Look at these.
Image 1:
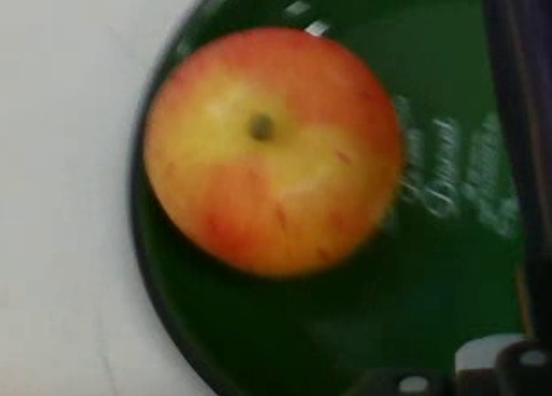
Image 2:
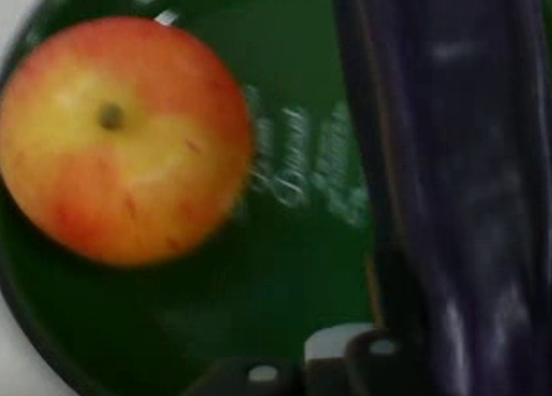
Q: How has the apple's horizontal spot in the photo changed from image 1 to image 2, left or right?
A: left
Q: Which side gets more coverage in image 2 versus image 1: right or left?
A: right
